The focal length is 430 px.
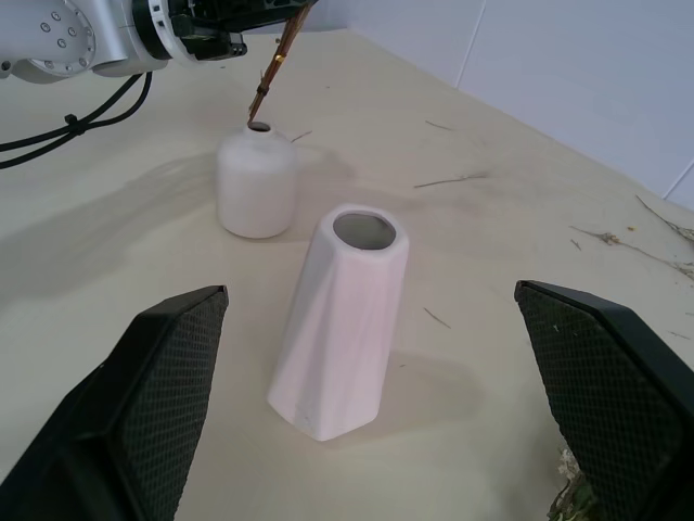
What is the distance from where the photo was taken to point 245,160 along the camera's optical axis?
0.339 meters

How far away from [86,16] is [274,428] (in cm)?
31.1

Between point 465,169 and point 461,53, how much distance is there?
0.341m

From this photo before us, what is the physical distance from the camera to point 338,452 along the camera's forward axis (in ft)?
0.851

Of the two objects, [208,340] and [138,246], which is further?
[138,246]

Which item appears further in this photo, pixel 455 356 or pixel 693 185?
pixel 693 185

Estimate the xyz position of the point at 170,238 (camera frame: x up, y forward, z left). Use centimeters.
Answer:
(1.8, 36.9, 14.7)

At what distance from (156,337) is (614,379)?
0.074 metres

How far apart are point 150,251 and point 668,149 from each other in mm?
678

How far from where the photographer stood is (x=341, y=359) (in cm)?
22.4

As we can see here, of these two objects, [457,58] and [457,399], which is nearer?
[457,399]

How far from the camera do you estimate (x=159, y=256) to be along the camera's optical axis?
35.2 cm

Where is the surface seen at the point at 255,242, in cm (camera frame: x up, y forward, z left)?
(1.5, 38.7, 7.7)

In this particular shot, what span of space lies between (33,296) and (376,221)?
25.6 cm

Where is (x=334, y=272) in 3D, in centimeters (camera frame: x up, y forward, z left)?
(-0.6, 19.8, 0.3)

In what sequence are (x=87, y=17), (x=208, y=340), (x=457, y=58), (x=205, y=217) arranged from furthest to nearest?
(x=457, y=58), (x=205, y=217), (x=87, y=17), (x=208, y=340)

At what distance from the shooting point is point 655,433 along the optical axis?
0.198 feet

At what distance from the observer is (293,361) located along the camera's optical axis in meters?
0.242

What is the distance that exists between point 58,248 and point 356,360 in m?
0.265

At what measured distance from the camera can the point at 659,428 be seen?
0.196 feet

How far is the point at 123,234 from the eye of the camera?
36.1 cm

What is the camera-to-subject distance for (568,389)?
0.264 ft

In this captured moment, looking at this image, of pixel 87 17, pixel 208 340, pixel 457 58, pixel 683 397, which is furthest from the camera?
pixel 457 58
